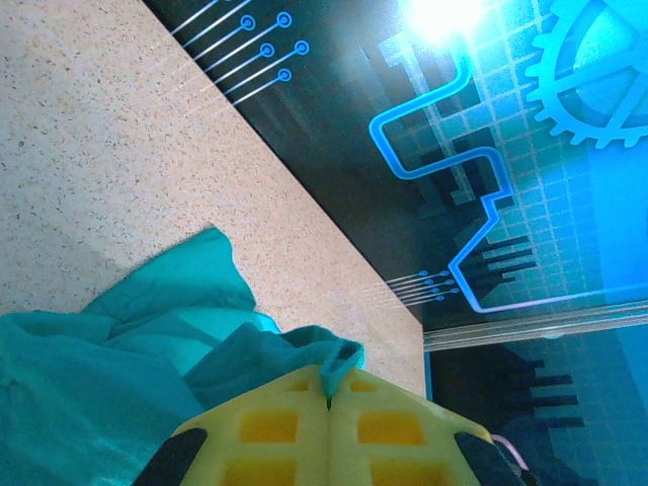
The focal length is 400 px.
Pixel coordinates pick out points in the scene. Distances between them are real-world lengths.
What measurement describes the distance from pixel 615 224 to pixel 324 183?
1.633ft

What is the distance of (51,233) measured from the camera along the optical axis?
0.29 metres

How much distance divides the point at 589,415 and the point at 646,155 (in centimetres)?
52.8

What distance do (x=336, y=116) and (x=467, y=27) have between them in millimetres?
190

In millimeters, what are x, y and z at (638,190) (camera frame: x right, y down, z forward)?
(485, -79, 601)

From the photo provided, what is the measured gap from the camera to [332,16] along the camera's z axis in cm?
44.1

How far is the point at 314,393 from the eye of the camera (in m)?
0.08

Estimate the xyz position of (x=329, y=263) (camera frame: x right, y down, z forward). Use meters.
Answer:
(0.009, 0.035, 0.658)

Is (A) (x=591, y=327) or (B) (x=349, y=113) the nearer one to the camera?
(B) (x=349, y=113)

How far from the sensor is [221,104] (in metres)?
0.51

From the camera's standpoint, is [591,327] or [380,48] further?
[591,327]

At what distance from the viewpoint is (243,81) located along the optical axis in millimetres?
510

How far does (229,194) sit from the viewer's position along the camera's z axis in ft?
1.58

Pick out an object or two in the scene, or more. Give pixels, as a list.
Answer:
- t-shirt [102, 354]

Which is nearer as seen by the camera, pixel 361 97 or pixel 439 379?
pixel 361 97

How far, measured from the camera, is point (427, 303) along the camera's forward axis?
0.92m

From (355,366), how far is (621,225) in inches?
30.02

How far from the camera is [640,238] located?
68.1cm
